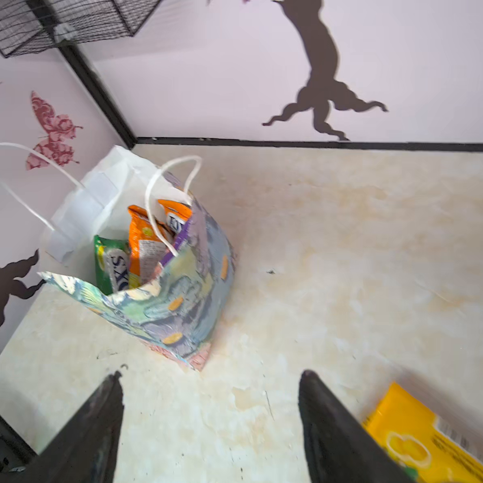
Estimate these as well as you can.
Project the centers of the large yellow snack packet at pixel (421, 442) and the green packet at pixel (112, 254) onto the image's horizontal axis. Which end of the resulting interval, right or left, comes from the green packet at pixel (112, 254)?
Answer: left
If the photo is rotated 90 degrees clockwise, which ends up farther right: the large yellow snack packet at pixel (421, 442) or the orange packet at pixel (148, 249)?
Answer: the orange packet
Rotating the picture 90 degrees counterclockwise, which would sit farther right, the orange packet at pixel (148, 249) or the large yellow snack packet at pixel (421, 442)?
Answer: the large yellow snack packet
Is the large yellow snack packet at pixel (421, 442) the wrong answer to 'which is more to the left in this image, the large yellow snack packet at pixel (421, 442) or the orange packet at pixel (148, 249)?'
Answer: yes
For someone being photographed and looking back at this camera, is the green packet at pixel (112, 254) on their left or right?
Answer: right
